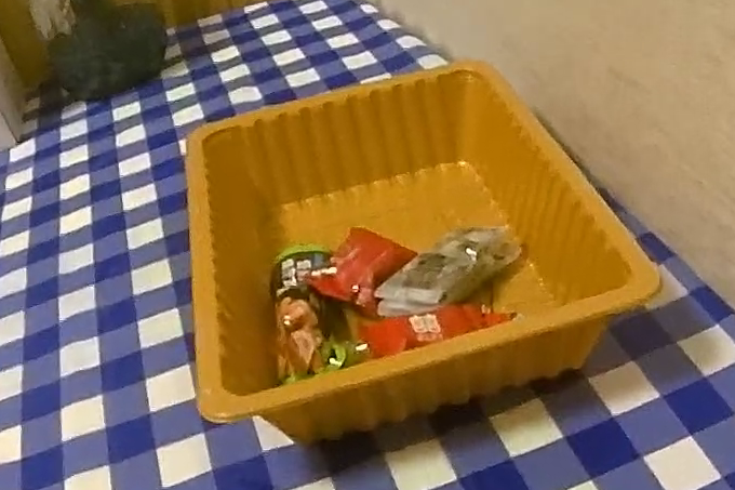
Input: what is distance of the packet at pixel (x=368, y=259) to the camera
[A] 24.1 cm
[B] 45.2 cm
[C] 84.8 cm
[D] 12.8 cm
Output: [B] 45.2 cm
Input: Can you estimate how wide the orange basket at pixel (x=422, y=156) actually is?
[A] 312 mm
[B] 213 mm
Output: [B] 213 mm
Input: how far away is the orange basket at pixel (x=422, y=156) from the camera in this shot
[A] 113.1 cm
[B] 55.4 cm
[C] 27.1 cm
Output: [B] 55.4 cm
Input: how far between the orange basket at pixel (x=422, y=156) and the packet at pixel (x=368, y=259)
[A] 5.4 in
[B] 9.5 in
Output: [A] 5.4 in
